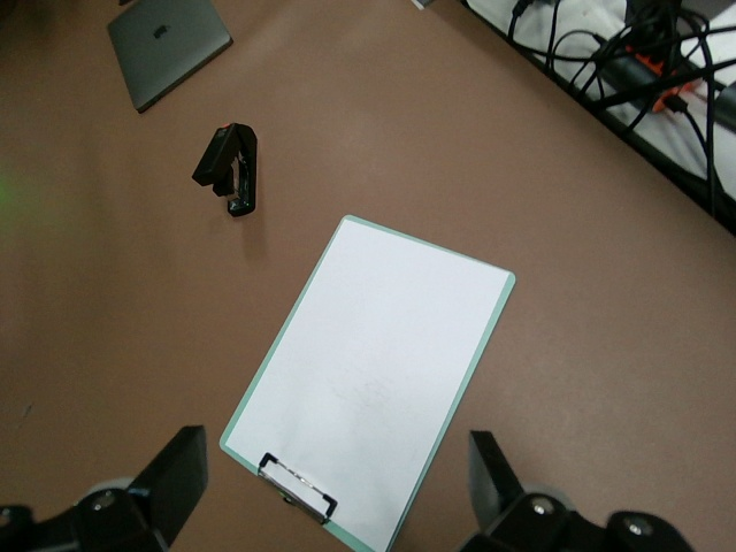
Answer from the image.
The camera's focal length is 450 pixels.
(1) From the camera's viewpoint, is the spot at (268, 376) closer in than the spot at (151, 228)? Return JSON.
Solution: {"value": true}
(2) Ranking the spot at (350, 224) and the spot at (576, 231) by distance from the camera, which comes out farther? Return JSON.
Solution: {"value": "spot at (350, 224)"}
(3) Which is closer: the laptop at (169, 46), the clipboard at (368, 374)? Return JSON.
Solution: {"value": "clipboard"}
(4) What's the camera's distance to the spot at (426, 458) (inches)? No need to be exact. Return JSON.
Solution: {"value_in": 17}
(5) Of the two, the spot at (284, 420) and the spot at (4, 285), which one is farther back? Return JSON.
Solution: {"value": "spot at (4, 285)"}
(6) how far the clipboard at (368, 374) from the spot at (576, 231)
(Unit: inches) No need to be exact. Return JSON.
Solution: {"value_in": 10}
